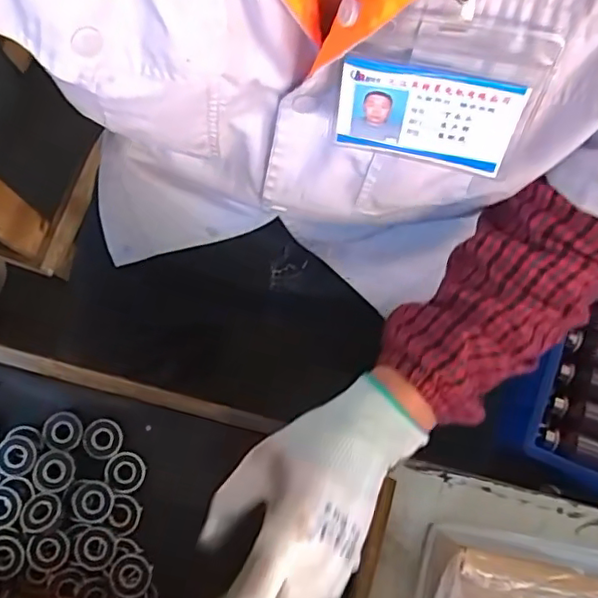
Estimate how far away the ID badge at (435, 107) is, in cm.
28.7
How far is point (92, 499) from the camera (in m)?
0.459
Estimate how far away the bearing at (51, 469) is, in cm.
46.6
